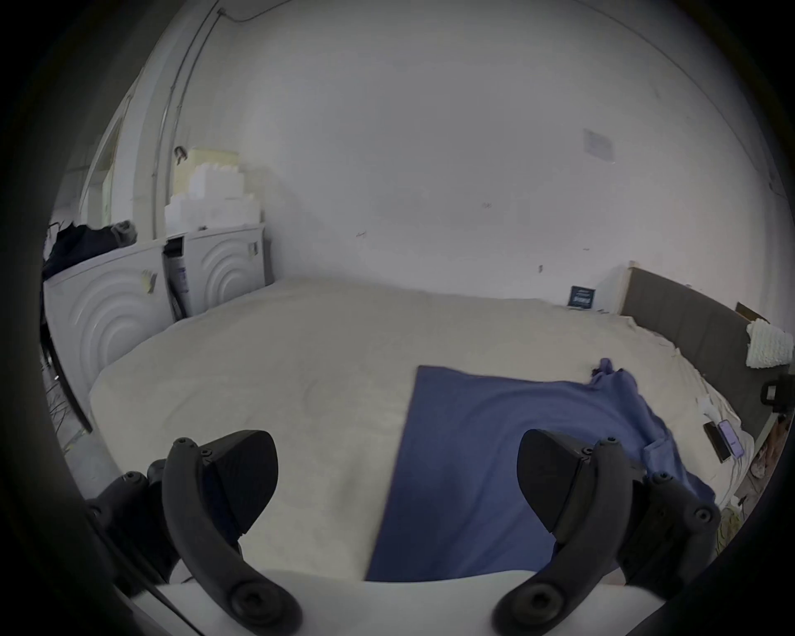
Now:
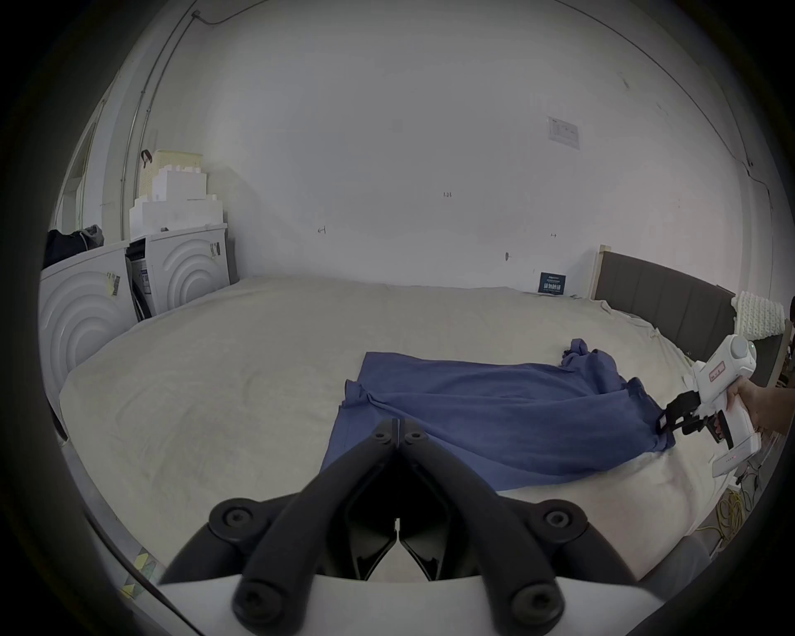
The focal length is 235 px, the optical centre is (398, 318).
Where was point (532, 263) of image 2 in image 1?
[563, 276]
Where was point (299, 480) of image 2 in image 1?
[372, 490]
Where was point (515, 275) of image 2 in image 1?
[547, 288]
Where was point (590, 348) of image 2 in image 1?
[616, 367]
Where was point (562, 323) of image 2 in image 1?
[590, 340]
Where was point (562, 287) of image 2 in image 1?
[591, 301]
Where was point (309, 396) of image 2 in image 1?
[370, 407]
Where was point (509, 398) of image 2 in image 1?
[546, 414]
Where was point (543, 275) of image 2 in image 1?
[574, 288]
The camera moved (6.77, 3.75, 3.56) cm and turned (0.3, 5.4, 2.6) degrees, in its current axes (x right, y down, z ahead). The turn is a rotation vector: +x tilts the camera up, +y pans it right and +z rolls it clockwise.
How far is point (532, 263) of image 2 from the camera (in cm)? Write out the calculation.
Same point in image 1: (563, 276)
Lens distortion: too large to triangulate
Depth ≈ 111.6 cm
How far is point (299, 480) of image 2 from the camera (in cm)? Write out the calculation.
Same point in image 1: (372, 490)
Lens distortion: too large to triangulate
Depth ≈ 21.9 cm
